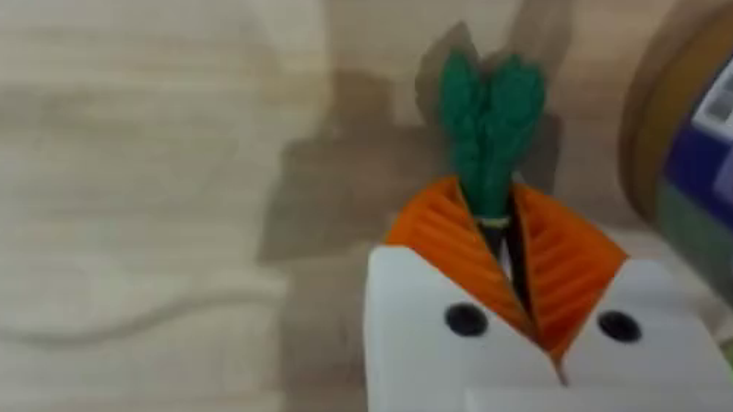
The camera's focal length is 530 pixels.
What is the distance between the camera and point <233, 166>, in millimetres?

185 millimetres

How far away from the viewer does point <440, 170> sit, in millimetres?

203 millimetres

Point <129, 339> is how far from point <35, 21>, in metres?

0.12 metres

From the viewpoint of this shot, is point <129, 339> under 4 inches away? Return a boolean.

false

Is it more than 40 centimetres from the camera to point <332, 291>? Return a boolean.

false

